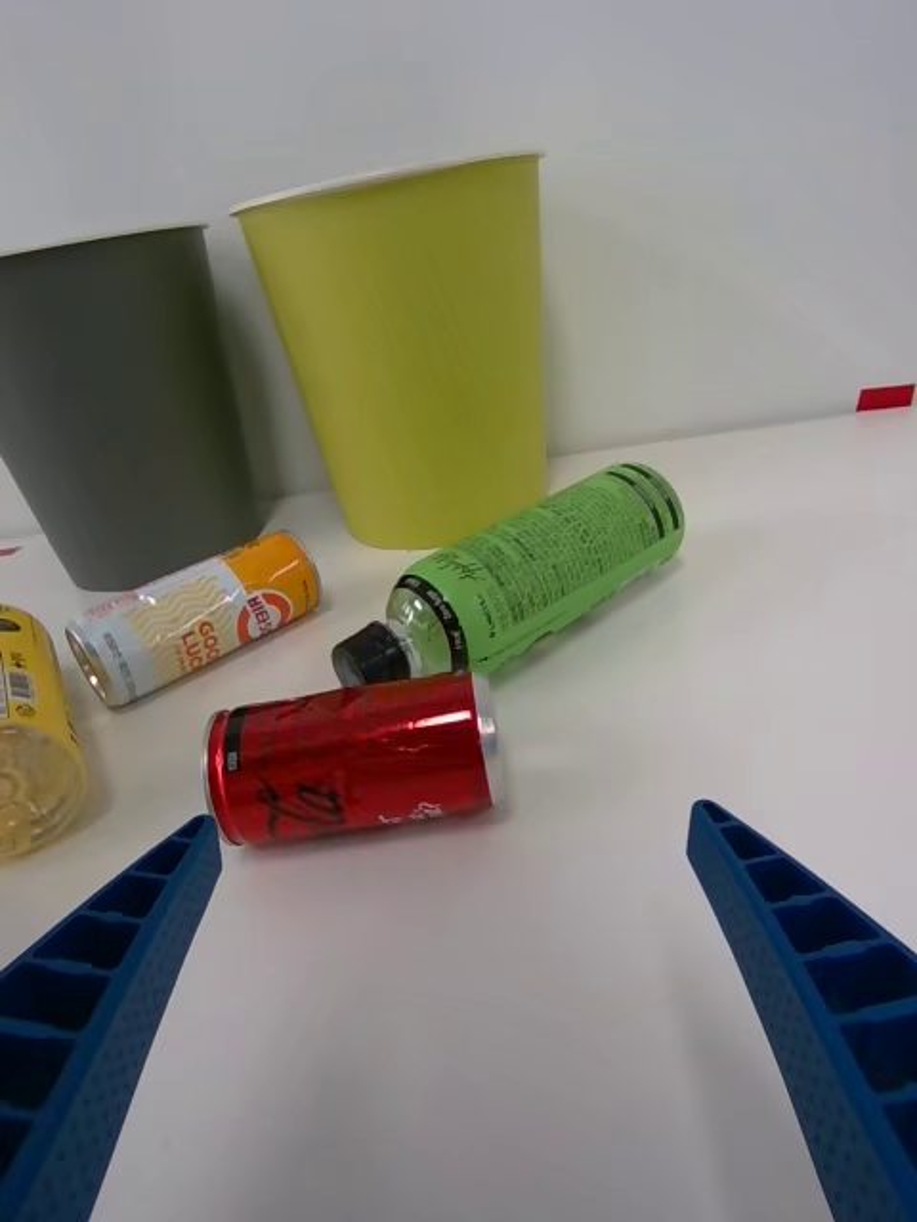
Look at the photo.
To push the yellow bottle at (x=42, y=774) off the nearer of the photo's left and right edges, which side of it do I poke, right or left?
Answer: Right
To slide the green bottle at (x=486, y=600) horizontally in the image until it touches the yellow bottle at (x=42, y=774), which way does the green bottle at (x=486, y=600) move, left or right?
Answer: Left
